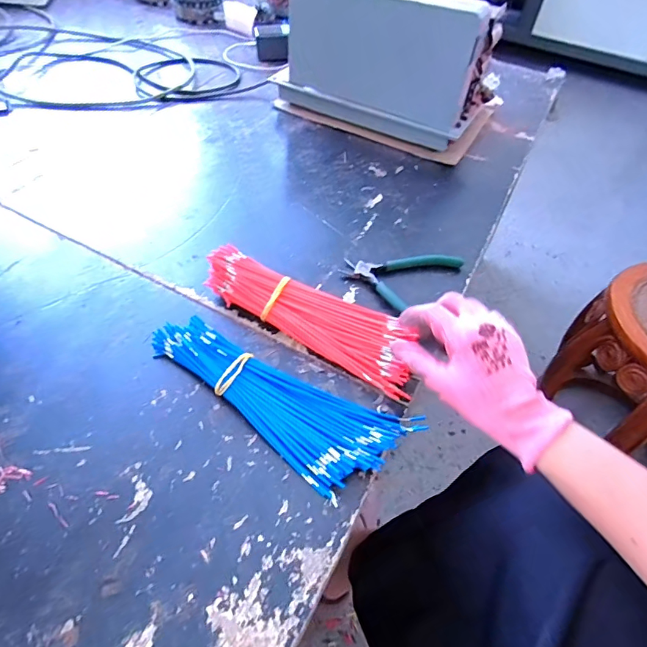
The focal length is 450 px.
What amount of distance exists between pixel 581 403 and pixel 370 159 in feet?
2.642

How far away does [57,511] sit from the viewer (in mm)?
367

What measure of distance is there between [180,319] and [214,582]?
262 millimetres

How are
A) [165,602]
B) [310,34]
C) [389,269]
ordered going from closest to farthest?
[165,602]
[389,269]
[310,34]

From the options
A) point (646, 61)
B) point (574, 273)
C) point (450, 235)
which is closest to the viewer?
point (450, 235)

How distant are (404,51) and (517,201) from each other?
0.982 m

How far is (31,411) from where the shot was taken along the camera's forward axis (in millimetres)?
422

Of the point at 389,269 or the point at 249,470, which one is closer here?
the point at 249,470

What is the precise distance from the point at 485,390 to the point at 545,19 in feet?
8.852

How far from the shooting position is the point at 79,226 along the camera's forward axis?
574mm

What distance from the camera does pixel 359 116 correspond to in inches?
30.30

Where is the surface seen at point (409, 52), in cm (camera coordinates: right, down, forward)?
(12.8, -40.1, 67.3)

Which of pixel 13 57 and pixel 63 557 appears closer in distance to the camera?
pixel 63 557

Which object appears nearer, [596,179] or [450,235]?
[450,235]

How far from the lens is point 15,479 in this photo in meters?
0.382

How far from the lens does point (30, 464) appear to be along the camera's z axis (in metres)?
0.390

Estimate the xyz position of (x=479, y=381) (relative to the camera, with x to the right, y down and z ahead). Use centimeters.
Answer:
(12.4, 4.6, 36.1)

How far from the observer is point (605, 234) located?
1508 millimetres

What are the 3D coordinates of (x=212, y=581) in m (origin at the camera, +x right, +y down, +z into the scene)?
(-0.083, 0.193, 0.341)

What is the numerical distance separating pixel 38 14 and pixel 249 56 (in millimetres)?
484

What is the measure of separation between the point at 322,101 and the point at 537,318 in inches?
35.53

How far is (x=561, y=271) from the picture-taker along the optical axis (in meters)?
1.409

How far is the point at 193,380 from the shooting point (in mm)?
450
